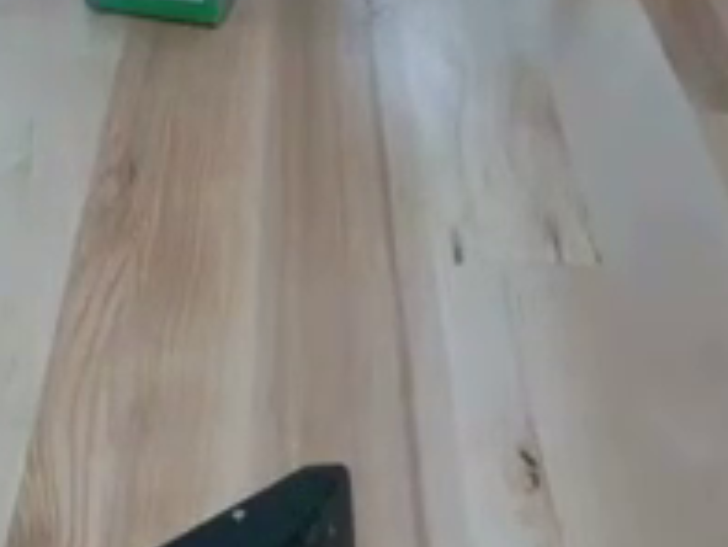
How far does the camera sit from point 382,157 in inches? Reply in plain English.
Maybe 14.1 inches.
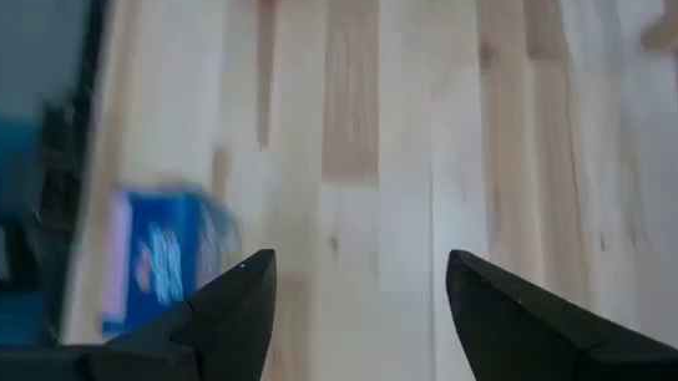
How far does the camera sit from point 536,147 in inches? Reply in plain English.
Maybe 13.8 inches.
